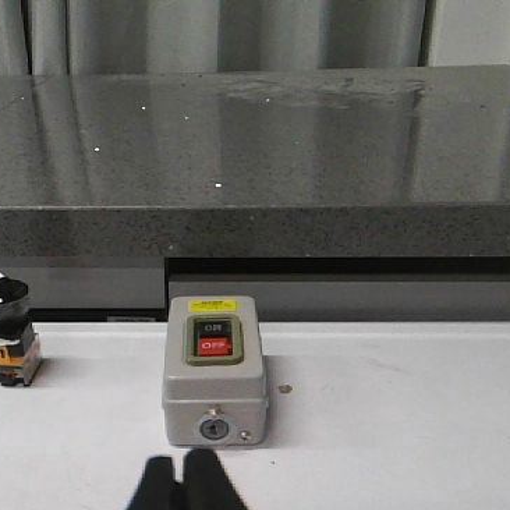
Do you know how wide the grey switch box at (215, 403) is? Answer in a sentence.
For the grey switch box at (215, 403), the width is 2.2 inches.
